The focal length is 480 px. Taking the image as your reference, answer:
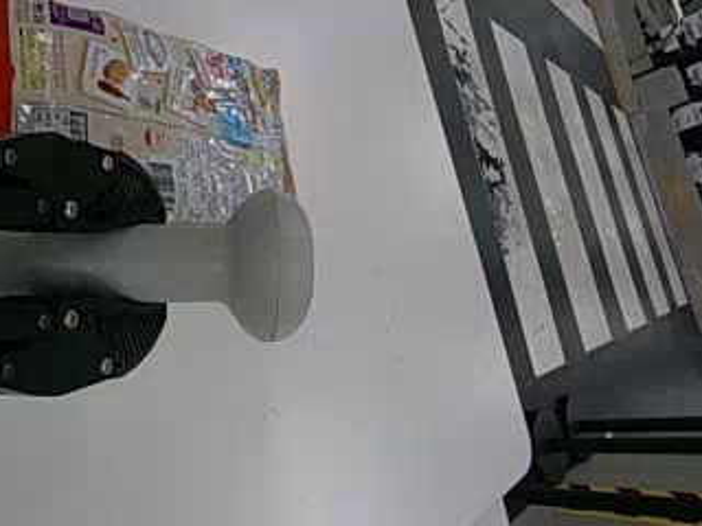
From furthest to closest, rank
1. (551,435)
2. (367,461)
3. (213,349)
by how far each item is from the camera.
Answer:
(551,435), (367,461), (213,349)

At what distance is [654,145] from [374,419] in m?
6.912

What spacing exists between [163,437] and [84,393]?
0.056 m

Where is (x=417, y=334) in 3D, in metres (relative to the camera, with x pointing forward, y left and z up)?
(0.507, -0.069, -0.075)

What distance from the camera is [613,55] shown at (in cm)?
590.2

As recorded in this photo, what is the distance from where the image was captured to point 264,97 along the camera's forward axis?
365mm

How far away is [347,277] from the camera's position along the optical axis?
0.453 meters

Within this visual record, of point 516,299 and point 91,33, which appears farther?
point 516,299

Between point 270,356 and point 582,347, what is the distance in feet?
9.700

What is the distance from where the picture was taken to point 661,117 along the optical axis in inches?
259.39

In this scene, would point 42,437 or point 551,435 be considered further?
point 551,435

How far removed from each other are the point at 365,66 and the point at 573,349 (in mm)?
2659

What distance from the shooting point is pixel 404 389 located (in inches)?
18.53

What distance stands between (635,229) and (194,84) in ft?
16.702

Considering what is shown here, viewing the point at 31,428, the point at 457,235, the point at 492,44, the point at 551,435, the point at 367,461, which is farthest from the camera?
the point at 492,44

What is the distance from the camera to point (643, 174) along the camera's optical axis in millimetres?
5544

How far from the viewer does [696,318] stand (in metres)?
5.540

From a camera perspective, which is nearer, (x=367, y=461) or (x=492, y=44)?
(x=367, y=461)

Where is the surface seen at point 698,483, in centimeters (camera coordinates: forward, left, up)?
(198.0, -136.3, -87.0)

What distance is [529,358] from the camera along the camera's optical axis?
2388 mm

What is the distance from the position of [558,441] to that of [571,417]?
0.400 meters

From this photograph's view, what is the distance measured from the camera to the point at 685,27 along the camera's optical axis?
300.24 inches

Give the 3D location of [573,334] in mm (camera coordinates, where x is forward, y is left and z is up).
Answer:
(2864, -1285, -415)
